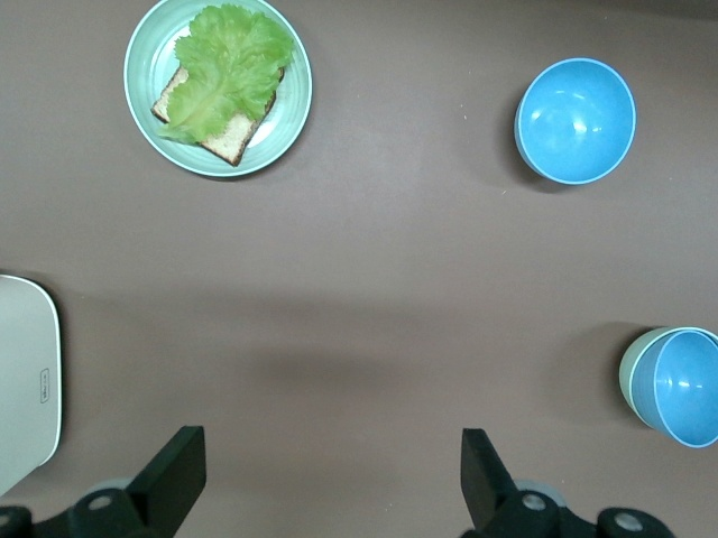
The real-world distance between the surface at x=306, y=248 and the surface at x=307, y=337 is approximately 11.0 cm.
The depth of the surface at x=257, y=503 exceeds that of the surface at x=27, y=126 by 7.6 cm.
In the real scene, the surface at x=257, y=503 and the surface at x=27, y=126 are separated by 52.9 cm, point to point.
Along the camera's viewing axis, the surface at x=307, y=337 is 53.5 cm out.
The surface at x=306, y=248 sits 52.2 cm from the camera.
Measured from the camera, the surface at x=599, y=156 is 50.8 cm away.
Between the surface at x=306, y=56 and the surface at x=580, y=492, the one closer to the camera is the surface at x=306, y=56.
